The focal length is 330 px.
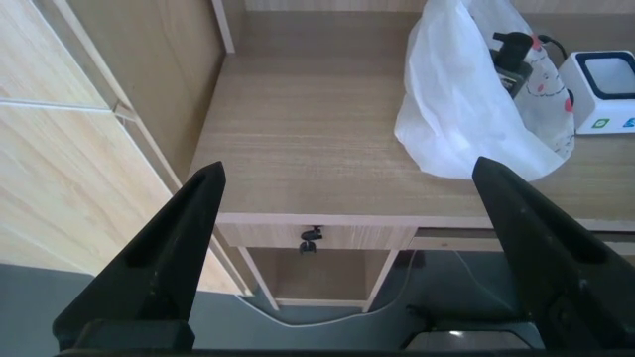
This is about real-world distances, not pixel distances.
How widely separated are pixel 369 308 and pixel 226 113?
787mm

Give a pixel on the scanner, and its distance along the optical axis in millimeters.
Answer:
(606,89), 454 millimeters

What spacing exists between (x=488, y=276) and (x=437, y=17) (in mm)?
927

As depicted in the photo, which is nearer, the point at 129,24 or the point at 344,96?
the point at 129,24

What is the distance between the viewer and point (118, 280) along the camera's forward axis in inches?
3.07

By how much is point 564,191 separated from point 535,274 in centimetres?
42.6

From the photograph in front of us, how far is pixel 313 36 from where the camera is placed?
0.623 m

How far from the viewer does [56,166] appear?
0.470m

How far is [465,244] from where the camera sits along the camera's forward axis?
0.520 meters

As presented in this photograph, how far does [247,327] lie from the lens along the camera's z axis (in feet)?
3.312

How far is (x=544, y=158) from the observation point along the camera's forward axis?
14.62 inches

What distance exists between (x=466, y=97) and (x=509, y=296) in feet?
3.016

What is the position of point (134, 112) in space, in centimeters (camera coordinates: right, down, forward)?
(-21.3, -8.6, 38.1)

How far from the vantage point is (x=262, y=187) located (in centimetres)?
43.1

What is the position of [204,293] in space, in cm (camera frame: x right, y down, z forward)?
(-36.4, 34.4, 106.5)

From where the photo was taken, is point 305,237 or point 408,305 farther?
point 408,305

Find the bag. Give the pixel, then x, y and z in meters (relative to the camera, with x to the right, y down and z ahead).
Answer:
(466, 109), at (0.176, -0.091, 0.390)

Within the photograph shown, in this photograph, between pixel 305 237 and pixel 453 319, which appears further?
pixel 453 319

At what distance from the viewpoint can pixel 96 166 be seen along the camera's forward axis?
0.456 metres
